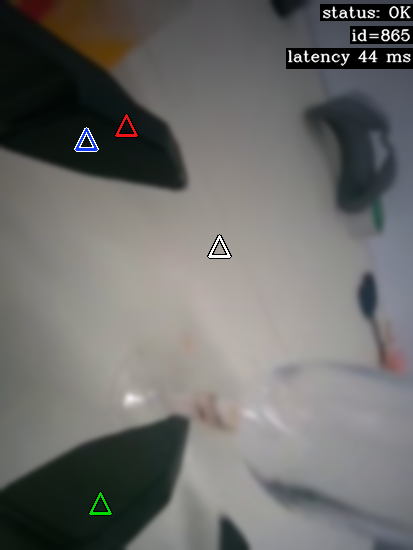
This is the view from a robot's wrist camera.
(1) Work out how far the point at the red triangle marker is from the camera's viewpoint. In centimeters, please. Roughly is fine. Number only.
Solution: 6
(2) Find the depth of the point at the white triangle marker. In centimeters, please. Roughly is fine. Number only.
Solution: 30
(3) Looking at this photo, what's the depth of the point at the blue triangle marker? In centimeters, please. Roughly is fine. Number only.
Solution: 7
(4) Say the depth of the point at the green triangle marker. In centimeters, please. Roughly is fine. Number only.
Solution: 7
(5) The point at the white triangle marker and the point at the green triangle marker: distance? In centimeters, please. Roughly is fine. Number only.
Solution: 25
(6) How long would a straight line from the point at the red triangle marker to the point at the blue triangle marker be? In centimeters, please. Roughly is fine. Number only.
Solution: 1
